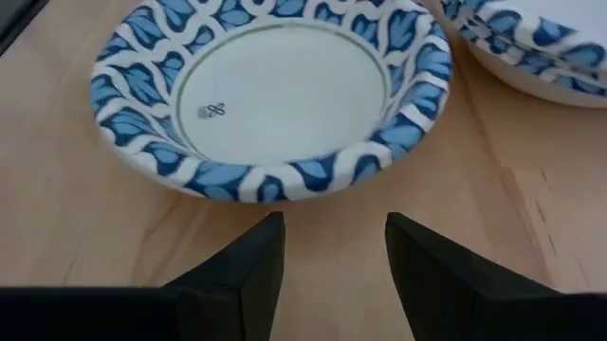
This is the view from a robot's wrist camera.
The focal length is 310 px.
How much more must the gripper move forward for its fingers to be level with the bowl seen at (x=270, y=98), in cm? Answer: 9.7
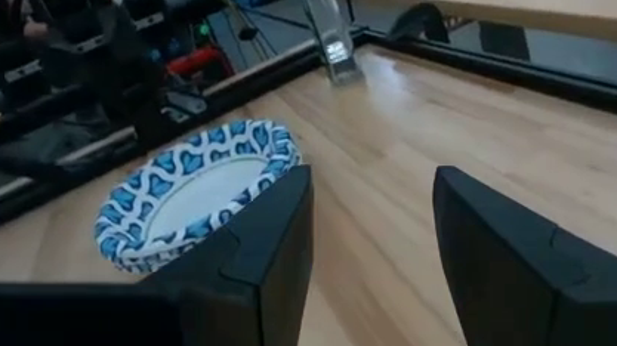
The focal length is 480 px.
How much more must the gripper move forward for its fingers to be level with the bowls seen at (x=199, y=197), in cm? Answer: 30.3
